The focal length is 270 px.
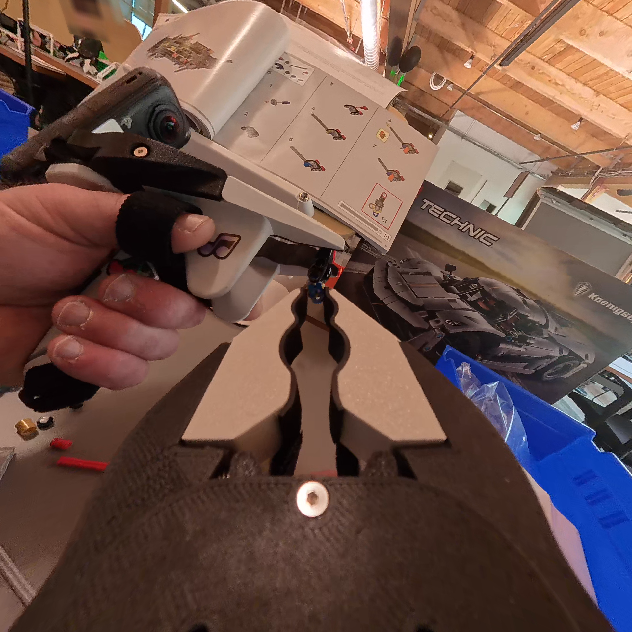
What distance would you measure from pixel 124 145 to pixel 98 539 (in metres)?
0.142

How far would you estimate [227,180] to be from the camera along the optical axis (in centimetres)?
12.5

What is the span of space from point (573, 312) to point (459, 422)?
415 mm

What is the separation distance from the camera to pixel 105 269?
0.447 ft

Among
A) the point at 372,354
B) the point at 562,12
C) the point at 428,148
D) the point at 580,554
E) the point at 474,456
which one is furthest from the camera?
the point at 562,12

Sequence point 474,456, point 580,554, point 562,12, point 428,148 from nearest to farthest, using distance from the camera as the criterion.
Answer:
point 474,456 < point 580,554 < point 428,148 < point 562,12

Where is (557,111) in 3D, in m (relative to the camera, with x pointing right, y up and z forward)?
(4.243, 3.596, 4.653)

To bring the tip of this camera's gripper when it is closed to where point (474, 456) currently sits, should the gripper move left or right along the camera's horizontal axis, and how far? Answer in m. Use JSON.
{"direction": "right", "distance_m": 0.036}

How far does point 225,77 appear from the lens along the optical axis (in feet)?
0.985

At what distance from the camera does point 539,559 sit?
0.046 m

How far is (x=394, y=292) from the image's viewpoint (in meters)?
0.460

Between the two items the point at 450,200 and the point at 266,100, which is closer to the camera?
the point at 266,100

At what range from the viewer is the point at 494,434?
0.065 m

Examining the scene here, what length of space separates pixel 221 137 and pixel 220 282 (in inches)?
11.11

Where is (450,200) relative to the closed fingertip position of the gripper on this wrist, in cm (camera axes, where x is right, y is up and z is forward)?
(19.6, 15.4, 23.6)

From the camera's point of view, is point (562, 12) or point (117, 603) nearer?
point (117, 603)

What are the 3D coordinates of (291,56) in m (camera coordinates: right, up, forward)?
(-0.033, 0.359, 0.366)

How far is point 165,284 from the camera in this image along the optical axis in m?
0.139

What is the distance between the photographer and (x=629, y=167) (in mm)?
4520

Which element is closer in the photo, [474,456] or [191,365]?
[474,456]

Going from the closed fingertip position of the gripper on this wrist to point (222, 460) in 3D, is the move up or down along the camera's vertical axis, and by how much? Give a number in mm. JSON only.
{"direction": "down", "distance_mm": 47}

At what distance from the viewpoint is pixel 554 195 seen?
51.4cm

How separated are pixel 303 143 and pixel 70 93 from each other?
2.383 m

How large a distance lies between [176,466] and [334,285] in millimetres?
470

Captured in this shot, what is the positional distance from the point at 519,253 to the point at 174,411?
1.457 ft

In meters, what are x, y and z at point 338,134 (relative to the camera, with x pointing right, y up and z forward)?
(0.029, 0.235, 0.344)

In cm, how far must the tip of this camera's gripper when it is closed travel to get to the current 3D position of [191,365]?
18.7
